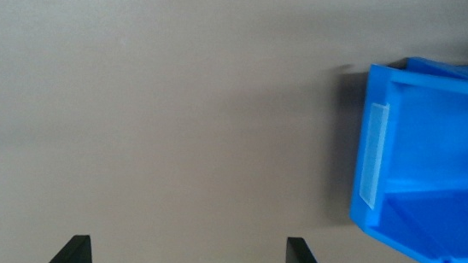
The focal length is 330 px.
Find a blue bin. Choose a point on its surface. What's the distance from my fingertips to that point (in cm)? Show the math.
Where the fingertips would meet: at (189, 258), depth ≈ 16.4 cm
Blue bin: at (417, 183), depth ≈ 51.6 cm
Forward = object depth - fingertip depth = 51.6 - 16.4 = 35.2 cm
Right of the fingertips ≈ 33.6 cm
Down from the fingertips ≈ 1.6 cm
Distance = sqrt(forward^2 + right^2 + down^2) = sqrt(35.2^2 + 33.6^2 + 1.6^2) = 48.7 cm
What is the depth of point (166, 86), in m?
0.456
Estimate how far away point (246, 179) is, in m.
0.513
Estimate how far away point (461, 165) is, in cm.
50.3
